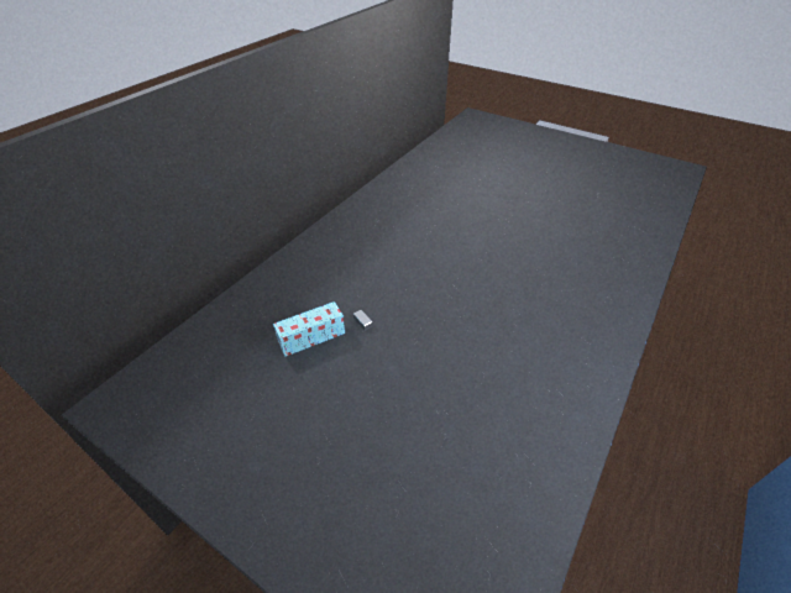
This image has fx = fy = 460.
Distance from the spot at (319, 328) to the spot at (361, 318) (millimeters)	118
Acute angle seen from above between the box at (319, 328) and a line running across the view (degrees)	28
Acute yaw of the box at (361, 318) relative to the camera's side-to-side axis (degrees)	54
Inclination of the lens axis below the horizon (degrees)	44
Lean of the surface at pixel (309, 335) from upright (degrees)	1
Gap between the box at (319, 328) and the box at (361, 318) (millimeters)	40
